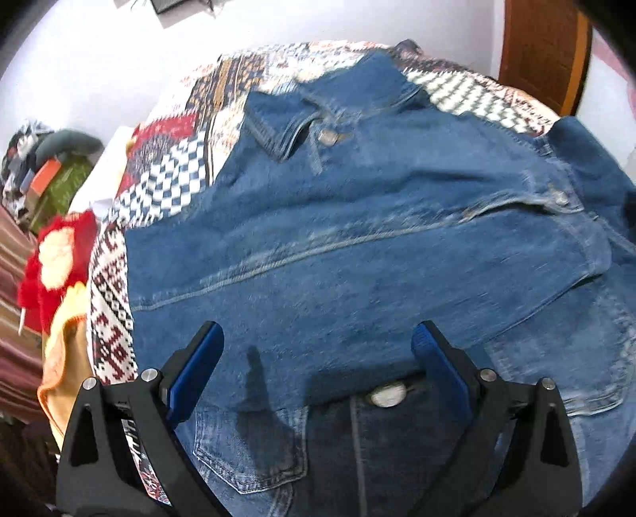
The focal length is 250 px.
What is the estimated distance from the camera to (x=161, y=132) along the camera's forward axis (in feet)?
1.249

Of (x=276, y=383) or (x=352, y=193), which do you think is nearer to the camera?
(x=276, y=383)

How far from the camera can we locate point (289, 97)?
218mm

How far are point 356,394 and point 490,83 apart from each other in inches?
20.69

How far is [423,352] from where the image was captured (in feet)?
0.313

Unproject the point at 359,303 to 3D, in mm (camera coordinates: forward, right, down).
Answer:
(139, 24, 27)

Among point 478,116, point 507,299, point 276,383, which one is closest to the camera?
point 507,299

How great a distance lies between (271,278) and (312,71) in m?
0.309

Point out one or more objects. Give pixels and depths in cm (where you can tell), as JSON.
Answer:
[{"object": "patterned quilt", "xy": [167, 191], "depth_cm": 27.5}, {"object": "orange-tan cushion", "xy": [64, 358]}, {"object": "blue denim jacket", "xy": [358, 247], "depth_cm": 15.5}, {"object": "metal button", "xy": [388, 397], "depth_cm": 10.6}, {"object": "brown wooden door", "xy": [541, 52]}]

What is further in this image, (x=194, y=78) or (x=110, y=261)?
(x=194, y=78)

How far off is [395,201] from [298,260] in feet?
0.264

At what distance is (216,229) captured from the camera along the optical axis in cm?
20.3

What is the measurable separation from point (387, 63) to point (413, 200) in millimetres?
181

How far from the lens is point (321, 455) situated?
0.102 metres

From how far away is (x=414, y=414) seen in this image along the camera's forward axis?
95mm

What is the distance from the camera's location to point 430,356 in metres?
0.088

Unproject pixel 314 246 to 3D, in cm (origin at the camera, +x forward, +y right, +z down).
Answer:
(16.5, -0.3, -0.7)

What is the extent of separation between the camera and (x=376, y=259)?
0.489ft
